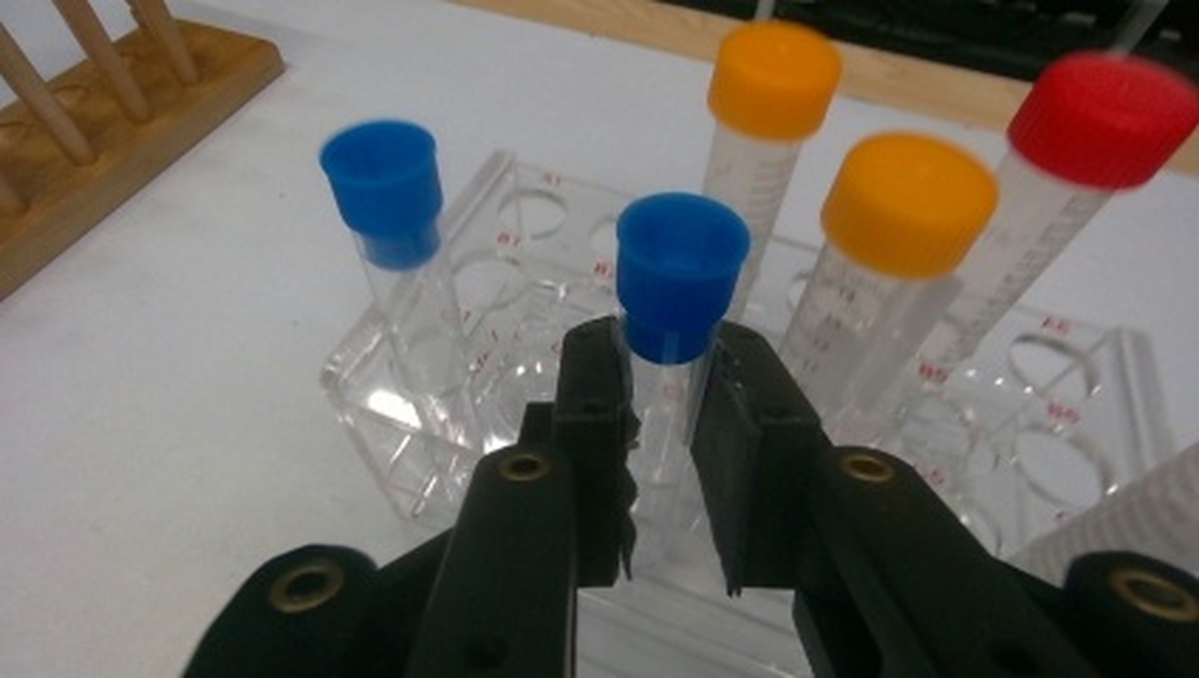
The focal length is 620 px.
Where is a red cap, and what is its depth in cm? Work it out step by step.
Location: (1104, 120)
Edge pixels: (1069, 179), (1141, 61)
Apparent size = sqrt((1141 - 1069)**2 + (179 - 61)**2) = 138 px
Physical size ~ 2.0 cm
Depth = focal length * physical size / apparent size = 620 * 2.0 / 138 = 9.0 cm
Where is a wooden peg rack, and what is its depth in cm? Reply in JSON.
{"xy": [69, 193], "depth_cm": 22.4}
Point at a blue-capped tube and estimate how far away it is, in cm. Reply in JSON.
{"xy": [380, 156], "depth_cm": 8.9}
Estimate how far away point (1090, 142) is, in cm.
8.7
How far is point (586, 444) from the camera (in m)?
0.074
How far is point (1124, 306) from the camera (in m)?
0.232
